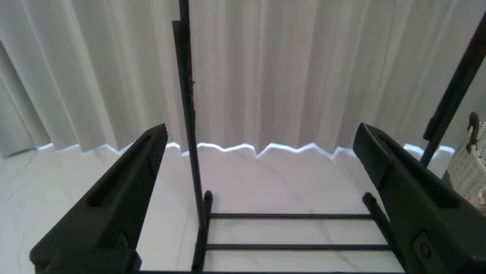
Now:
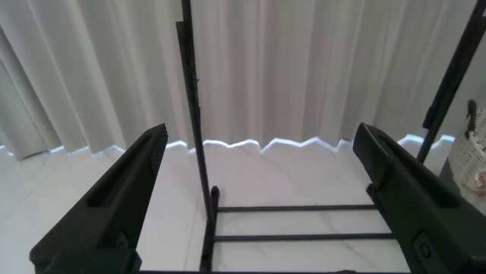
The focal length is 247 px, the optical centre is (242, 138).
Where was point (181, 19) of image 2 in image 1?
[177, 18]
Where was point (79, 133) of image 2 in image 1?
[69, 131]
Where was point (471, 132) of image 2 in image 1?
[473, 146]
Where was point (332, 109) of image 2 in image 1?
[330, 116]
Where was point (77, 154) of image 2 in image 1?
[67, 152]
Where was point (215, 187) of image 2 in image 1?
[208, 192]
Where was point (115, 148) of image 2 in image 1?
[106, 147]
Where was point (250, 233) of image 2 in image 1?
[243, 241]
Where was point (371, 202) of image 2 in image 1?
[367, 212]
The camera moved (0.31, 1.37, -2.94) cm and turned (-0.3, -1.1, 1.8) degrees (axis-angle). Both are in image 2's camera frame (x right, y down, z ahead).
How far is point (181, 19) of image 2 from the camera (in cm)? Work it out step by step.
In image 1: (177, 18)
Lens distortion: small
With the camera's turn undone = (177, 18) rotated by (0.3, 1.1, -1.8) degrees = (178, 19)
Disparity in x = 178 - 181 = -3 px, too small to triangulate
Estimated depth ≈ 111.2 cm
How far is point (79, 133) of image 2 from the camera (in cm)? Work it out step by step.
In image 1: (69, 131)
Lens distortion: small
With the camera's turn undone = (69, 131) rotated by (0.3, 1.1, -1.8) degrees = (76, 135)
Disparity in x = 76 - 79 = -3 px, too small to triangulate
Estimated depth ≈ 138.7 cm
